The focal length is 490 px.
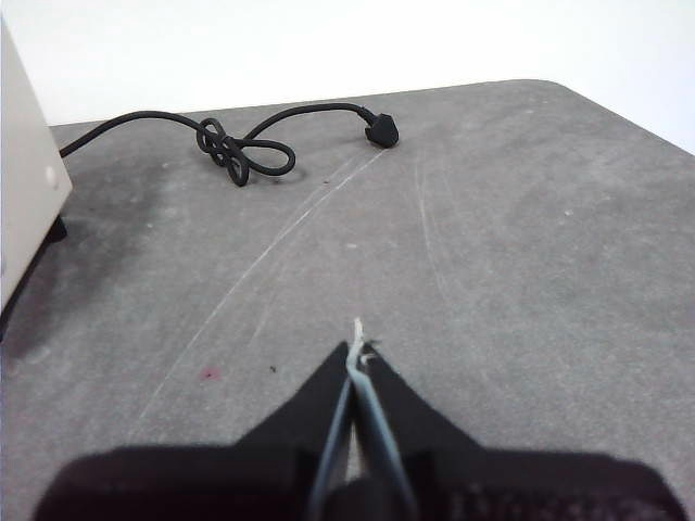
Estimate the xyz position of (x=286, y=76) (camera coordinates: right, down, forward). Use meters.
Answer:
(-0.098, -0.257, 0.690)

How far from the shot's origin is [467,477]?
0.176 feet

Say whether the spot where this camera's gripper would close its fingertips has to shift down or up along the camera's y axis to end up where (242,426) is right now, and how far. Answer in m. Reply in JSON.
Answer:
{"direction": "down", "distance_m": 0.059}

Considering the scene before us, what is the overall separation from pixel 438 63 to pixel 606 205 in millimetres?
388

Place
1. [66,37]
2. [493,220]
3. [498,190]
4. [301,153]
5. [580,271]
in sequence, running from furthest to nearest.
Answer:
[66,37] > [301,153] > [498,190] > [493,220] > [580,271]

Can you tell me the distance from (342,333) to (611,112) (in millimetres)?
498

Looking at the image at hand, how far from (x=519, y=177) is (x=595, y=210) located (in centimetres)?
8.3

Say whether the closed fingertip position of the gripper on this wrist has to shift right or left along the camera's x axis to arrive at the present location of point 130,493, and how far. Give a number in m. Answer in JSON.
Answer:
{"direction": "left", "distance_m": 0.023}

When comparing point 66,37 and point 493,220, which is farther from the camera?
point 66,37

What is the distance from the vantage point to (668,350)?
0.278 metres

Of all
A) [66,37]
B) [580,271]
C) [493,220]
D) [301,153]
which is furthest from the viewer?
[66,37]

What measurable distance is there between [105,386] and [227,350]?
0.222 ft

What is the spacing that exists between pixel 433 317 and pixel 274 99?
504 mm

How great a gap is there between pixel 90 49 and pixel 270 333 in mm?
546

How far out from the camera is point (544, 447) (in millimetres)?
232

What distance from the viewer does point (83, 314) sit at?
12.94 inches

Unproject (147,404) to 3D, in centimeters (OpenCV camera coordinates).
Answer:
(-11.2, 7.8, 26.4)

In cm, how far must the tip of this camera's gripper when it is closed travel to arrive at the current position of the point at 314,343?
16.7

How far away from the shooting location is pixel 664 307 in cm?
30.7

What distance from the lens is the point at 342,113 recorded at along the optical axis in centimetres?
65.6

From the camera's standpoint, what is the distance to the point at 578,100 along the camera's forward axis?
2.128ft

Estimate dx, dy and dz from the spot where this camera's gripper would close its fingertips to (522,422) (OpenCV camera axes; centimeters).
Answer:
(8.3, 5.5, 11.0)

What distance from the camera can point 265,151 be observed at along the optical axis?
0.556 metres

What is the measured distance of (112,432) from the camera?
25.0 centimetres

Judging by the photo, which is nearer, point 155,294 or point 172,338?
point 172,338

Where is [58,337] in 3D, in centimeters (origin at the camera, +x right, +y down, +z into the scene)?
(-18.8, 4.9, 31.1)

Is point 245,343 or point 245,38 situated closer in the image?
point 245,343
